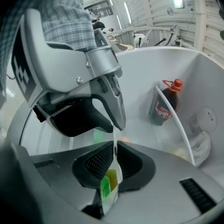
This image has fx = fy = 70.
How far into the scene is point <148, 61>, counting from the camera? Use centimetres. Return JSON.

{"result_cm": 15.7}

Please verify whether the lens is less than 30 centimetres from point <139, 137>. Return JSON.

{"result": false}

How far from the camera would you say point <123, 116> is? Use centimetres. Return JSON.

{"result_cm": 12.8}

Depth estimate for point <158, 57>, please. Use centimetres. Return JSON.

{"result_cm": 14.3}

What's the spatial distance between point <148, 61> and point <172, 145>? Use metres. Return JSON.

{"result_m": 0.404}

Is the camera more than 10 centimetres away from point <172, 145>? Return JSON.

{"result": true}

